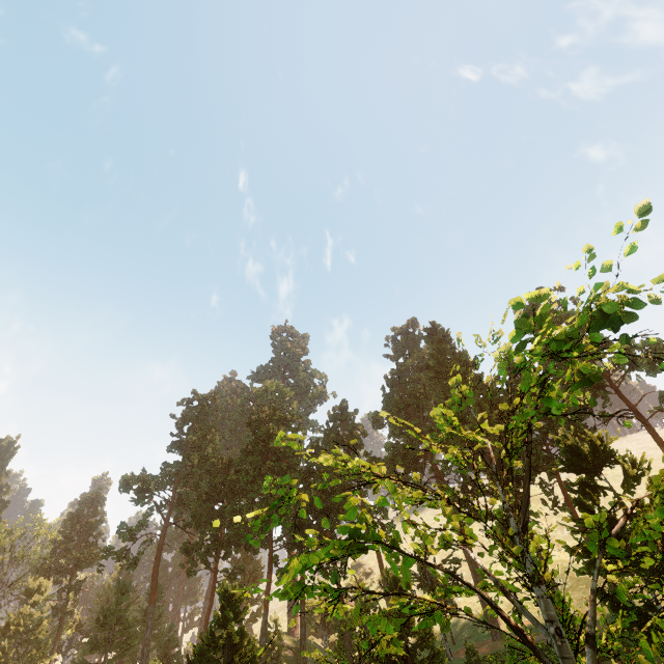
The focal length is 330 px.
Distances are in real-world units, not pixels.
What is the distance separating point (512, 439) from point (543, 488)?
3302cm

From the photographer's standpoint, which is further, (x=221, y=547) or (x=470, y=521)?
(x=221, y=547)

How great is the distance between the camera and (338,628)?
3656 centimetres

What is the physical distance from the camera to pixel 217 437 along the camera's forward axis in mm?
50344

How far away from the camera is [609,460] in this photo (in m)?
16.6

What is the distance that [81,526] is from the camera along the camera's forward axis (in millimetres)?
50812

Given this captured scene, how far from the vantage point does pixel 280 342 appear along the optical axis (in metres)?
76.2

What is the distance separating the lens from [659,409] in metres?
28.5

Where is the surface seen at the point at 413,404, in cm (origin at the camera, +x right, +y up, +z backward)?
(1083, -959, -4416)

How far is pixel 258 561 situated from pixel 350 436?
113 feet

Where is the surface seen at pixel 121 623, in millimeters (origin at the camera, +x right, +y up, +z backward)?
(-25392, -35172, -40125)

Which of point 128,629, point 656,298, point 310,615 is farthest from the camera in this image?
point 310,615

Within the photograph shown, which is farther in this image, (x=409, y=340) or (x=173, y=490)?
(x=409, y=340)

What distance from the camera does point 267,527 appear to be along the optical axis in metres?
7.08

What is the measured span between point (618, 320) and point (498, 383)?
97.3 inches

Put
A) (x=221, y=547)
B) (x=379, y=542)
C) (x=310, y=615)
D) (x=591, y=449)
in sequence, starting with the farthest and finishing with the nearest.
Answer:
(x=310, y=615) > (x=221, y=547) > (x=591, y=449) > (x=379, y=542)

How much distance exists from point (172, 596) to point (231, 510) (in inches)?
2000

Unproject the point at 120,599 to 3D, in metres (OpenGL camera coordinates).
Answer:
(-25.83, -32.69, -40.62)

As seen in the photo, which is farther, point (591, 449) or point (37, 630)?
point (37, 630)

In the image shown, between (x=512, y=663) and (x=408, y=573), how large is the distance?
3.94 m

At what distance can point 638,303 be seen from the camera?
19.4 feet

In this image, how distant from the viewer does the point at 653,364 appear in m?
30.2

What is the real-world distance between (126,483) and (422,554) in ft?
161
